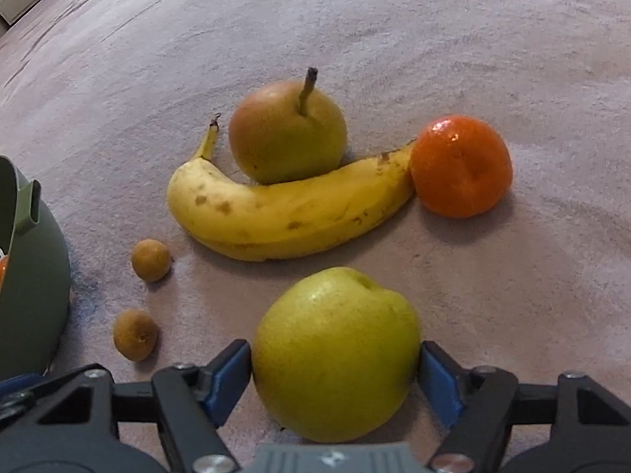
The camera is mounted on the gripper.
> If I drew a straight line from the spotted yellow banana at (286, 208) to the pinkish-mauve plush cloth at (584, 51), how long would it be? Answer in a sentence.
Between the spotted yellow banana at (286, 208) and the pinkish-mauve plush cloth at (584, 51), the distance is 22.1 centimetres.
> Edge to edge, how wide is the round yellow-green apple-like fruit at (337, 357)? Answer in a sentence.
Measured across, the round yellow-green apple-like fruit at (337, 357) comes to 5.3 centimetres.
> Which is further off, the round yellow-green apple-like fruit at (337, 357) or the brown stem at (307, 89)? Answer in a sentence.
Of the round yellow-green apple-like fruit at (337, 357) and the brown stem at (307, 89), the one sitting further away is the brown stem.
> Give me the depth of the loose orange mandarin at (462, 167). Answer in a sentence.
In camera coordinates, the loose orange mandarin at (462, 167) has a depth of 16.2 centimetres.
